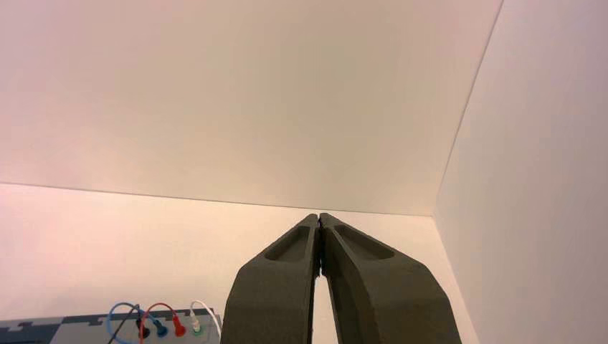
**Question:** What's the distance from my viewpoint to the small white plug @ (195, 326)?
**Answer:** ~15.8 inches

**Question:** How far is point (482, 204) from me, looking through this camera?
**Answer:** ~20.1 inches

**Question:** Tell me how far into the scene point (240, 82) sits, measured from the camera.
**Answer:** ~23.5 inches

